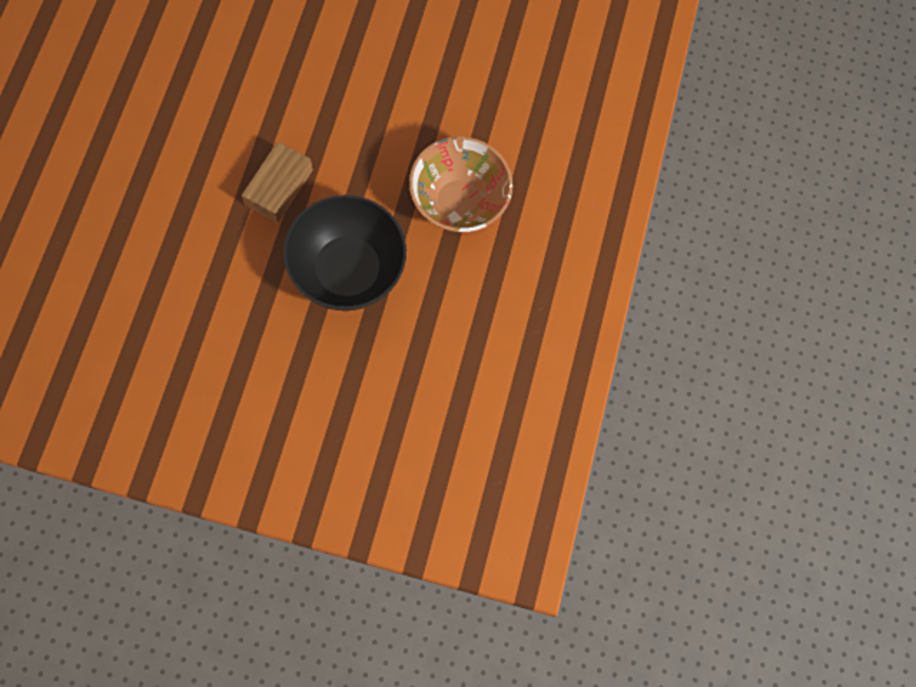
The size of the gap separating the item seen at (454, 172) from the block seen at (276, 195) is 11 cm.
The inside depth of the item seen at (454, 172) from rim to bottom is 4 cm.
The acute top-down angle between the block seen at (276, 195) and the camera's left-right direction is 62°.
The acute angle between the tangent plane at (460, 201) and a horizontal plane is 0°.
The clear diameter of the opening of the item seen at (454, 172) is 10 cm.
